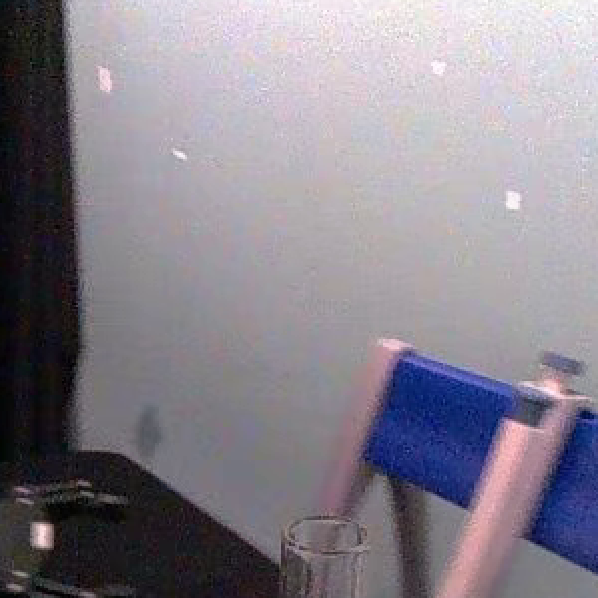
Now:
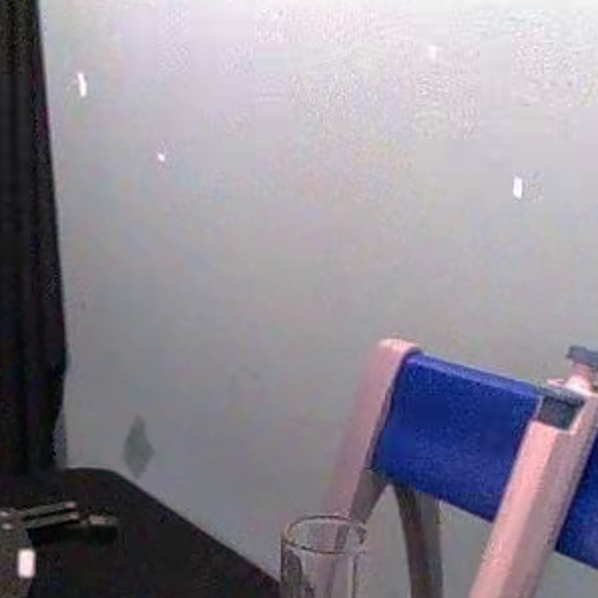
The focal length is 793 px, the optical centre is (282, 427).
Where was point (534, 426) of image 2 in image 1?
[510, 425]
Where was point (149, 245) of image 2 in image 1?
[165, 239]
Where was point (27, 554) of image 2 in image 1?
[43, 527]
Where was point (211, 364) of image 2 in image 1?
[221, 355]
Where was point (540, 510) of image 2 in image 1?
[510, 500]
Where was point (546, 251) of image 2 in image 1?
[535, 260]
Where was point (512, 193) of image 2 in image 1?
[504, 204]
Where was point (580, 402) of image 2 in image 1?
[552, 403]
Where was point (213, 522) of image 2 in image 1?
[219, 506]
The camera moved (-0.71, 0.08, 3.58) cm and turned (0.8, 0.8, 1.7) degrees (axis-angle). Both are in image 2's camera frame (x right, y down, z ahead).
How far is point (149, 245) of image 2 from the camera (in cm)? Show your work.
Match in image 1: (165, 239)
Lens distortion: small
Corrected for the turn = (165, 239) rotated by (-0.8, -0.8, -1.7) degrees = (149, 254)
Shift in y = 254 − 245 = 9 px, too small to triangulate
Estimated depth ≈ 84.5 cm
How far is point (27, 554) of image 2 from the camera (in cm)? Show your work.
Match in image 1: (43, 527)
Lens distortion: small
Corrected for the turn = (43, 527) rotated by (-0.8, -0.8, -1.7) degrees = (34, 546)
Shift in y = 546 − 554 = -8 px, too small to triangulate
Estimated depth ≈ 45.5 cm
